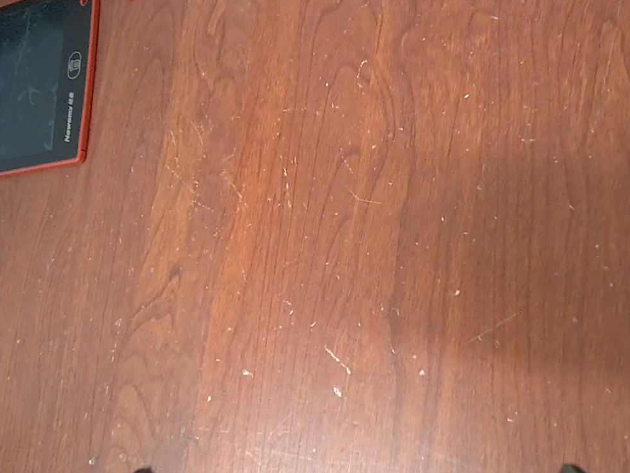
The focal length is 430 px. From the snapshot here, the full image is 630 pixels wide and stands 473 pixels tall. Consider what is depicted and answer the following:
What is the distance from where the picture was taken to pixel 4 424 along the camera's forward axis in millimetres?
314

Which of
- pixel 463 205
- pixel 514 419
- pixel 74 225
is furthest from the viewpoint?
pixel 74 225

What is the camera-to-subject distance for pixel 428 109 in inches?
9.04

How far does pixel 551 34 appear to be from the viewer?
209 mm

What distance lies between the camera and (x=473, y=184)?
213mm

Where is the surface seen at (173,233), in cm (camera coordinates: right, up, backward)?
(-8.7, 0.1, -28.4)

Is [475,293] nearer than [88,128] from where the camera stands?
Yes

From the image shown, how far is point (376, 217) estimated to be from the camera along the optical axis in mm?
231

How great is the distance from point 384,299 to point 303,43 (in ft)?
0.506

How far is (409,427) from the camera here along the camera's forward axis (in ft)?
0.674

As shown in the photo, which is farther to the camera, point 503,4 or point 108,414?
point 108,414

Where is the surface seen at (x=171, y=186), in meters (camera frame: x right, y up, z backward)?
(-0.090, 0.030, -0.291)

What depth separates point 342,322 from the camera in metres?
0.229

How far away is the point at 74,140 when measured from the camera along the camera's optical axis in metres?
0.327

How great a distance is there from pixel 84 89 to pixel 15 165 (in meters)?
0.077

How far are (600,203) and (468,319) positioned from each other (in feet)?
0.262

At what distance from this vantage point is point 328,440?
22.1 centimetres

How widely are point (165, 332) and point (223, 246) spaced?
0.061 meters

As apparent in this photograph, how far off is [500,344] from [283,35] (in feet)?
0.697

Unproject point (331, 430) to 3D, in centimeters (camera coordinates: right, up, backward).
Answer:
(1.0, -9.5, -22.1)

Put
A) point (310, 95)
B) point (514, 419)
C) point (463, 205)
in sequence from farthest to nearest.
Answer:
point (310, 95)
point (463, 205)
point (514, 419)

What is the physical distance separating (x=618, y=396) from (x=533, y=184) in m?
0.097

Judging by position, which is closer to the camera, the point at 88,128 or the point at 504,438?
the point at 504,438
